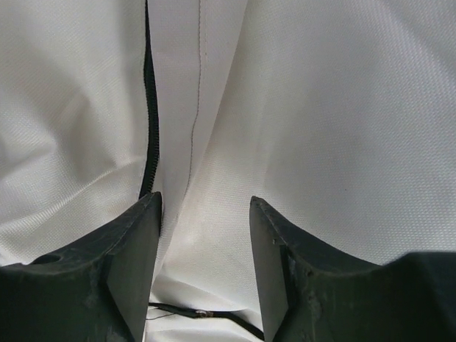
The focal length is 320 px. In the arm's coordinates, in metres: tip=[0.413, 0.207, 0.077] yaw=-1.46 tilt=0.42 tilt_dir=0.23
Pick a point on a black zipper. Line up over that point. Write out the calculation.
Black zipper: at (148, 65)
Where the gripper would land: (206, 179)
Offset right in the picture ≈ -0.024 m
Offset up in the picture ≈ 0.060 m
Picture right, in the arm's axes = (cos(yaw), sin(yaw)) = (cos(-1.46), sin(-1.46)) = (0.111, -0.994)
Picture up, in the arm's axes = (-sin(yaw), cos(yaw)) = (0.994, 0.111)
Move = offset right · picture right + offset up · picture up = -0.024 · (0.111, -0.994) + 0.060 · (0.994, 0.111) = (0.057, 0.031) m
Goal = tip + move = (0.413, 0.207) + (0.057, 0.031) = (0.470, 0.238) m
Length of the move = √(0.057² + 0.031²) = 0.065 m
Lined up before moving (within 0.02 m)? 0.065 ≥ 0.02, so no
